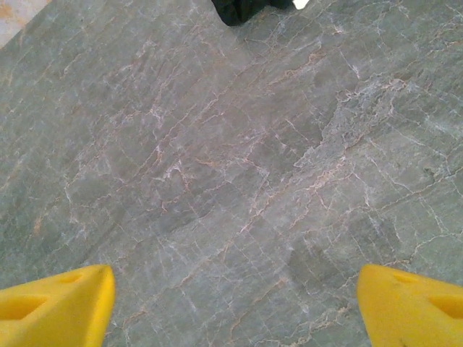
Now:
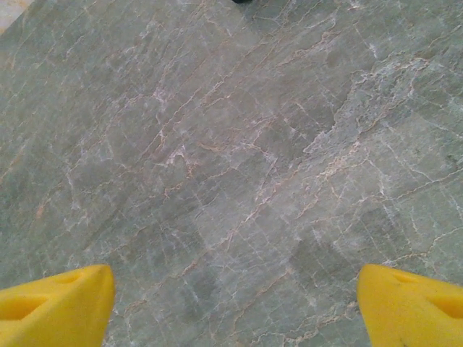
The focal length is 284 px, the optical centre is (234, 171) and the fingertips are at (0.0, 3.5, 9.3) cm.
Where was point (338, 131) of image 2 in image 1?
[325, 147]
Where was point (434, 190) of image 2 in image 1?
[414, 201]
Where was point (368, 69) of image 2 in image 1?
[352, 88]
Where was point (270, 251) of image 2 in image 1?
[265, 260]
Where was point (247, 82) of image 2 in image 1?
[240, 99]
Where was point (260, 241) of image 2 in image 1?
[254, 252]
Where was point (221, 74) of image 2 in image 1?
[215, 92]
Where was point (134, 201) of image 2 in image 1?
[132, 214]
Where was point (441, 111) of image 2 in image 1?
[418, 128]
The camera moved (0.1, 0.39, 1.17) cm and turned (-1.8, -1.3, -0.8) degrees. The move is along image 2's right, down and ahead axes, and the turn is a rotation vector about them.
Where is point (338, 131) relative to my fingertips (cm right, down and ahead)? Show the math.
In image 1: (325, 147)
Lens distortion: small
Without the rotation = (325, 147) rotated by (1.8, 1.3, 0.8) degrees = (333, 139)
Disparity in y = 139 - 131 = 8 px, too small to triangulate
Depth ≈ 19.8 cm
Right of the camera = (x - centre x) × depth / focal length = (338 - 234) × 19.8 / 284 = 7.3 cm
Down from the camera = (y - centre y) × depth / focal length = (131 - 171) × 19.8 / 284 = -2.8 cm
From the fingertips = (right, down, depth) - fingertips = (7.3, -2.8, 19.8) - (0.0, 3.5, 9.3) = (7.3, -6.3, 10.5) cm
If I closed now, would that point be between the fingertips? no
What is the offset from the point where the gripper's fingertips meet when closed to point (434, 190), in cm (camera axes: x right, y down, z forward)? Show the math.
In image 1: (414, 201)
Lens distortion: small
Without the rotation = (414, 201) rotated by (1.8, 1.3, 0.8) degrees = (422, 195)
Disparity in x = 422 - 434 = -12 px
Pixels from centre = 422 - 234 = 188 px
Depth = (focal length × move right - pixels from centre × move ahead) / disparity = (284 × 0.1 - 188 × 1.17) / (-12) = (28.4 - 219.96) / (-12) = -191.56 / (-12) = 16.0 cm
Right of the camera = (x - centre x) × depth / focal length = (434 - 234) × 16.0 / 284 = 11.3 cm
Down from the camera = (y - centre y) × depth / focal length = (190 - 171) × 16.0 / 284 = 1.1 cm
From the fingertips = (right, down, depth) - fingertips = (11.3, 1.1, 16.0) - (0.0, 3.5, 9.3) = (11.3, -2.4, 6.7) cm
If I closed now, would that point be between the fingertips? no
